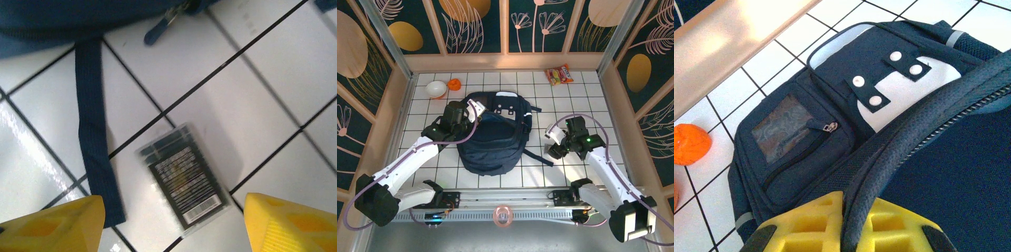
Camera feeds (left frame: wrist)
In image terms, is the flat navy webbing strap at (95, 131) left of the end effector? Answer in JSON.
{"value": true}

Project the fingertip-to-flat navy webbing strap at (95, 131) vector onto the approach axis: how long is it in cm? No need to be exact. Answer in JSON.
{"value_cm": 10}

